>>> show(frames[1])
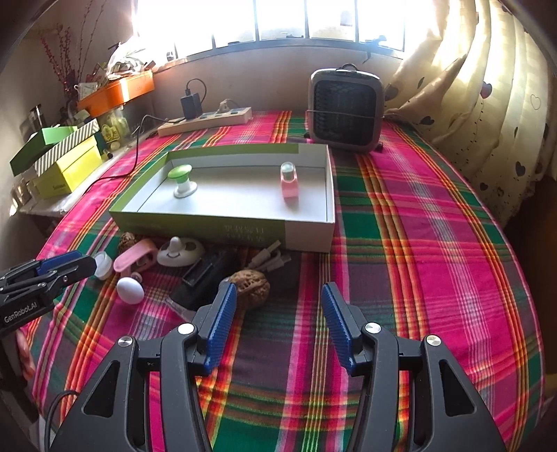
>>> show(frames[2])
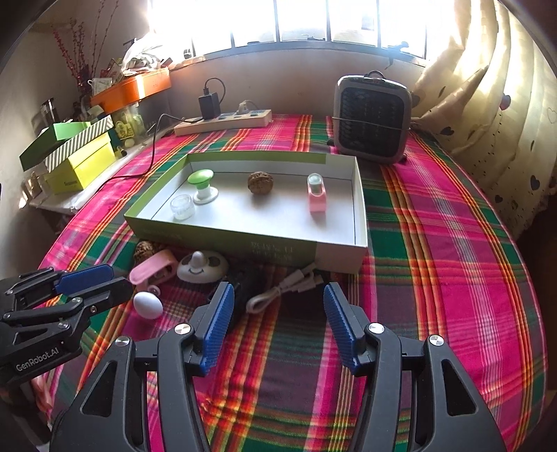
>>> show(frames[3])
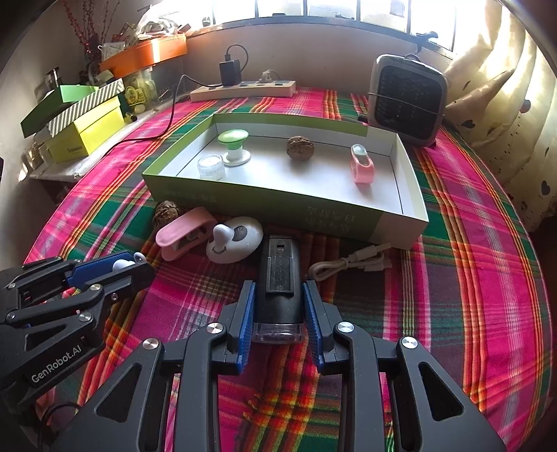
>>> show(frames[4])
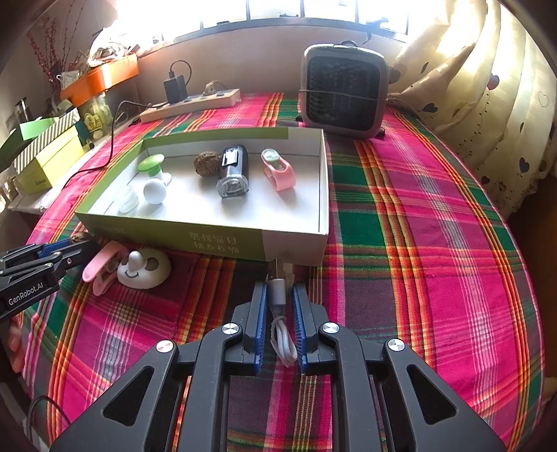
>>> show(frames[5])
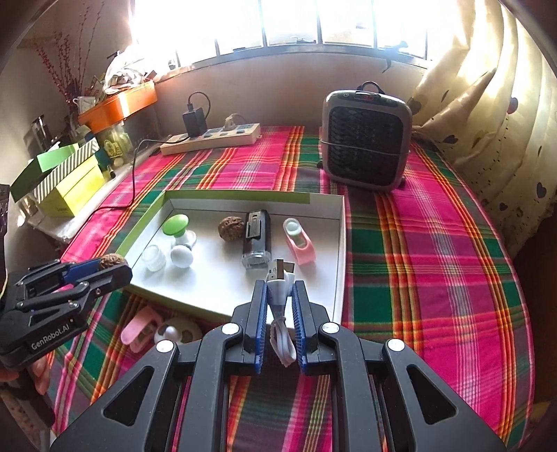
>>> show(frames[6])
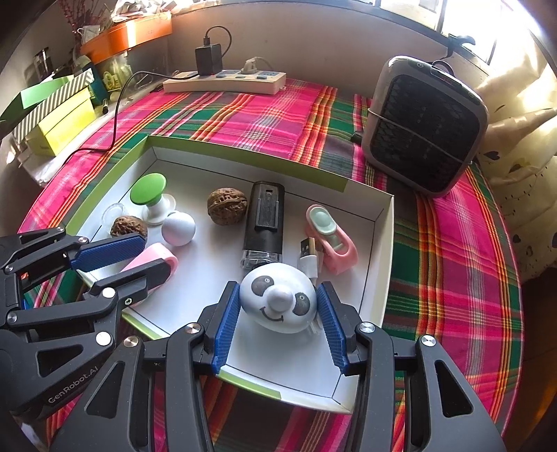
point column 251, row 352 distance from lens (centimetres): 11.7
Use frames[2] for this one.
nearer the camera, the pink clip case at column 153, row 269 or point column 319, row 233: pink clip case at column 153, row 269
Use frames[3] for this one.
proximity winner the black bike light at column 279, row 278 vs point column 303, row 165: black bike light at column 279, row 278
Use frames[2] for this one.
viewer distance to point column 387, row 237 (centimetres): 19.4
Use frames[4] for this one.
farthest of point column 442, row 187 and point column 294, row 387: point column 442, row 187
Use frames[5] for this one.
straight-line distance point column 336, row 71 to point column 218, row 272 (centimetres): 51.3
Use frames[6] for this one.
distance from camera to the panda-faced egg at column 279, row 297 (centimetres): 10.4
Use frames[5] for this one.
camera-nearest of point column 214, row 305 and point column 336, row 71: point column 214, row 305
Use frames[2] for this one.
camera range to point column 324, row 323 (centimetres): 14.3
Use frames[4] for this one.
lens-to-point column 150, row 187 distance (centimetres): 17.8
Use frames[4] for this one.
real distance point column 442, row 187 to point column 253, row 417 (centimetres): 29.3
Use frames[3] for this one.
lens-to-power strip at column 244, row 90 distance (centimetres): 40.1
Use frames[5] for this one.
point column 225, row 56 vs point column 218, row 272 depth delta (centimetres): 20.8
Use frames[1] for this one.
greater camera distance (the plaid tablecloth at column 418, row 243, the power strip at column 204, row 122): power strip
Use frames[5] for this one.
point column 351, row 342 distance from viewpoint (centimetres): 6.7
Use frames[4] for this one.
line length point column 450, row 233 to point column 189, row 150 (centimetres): 31.2
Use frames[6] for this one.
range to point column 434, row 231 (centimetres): 17.3
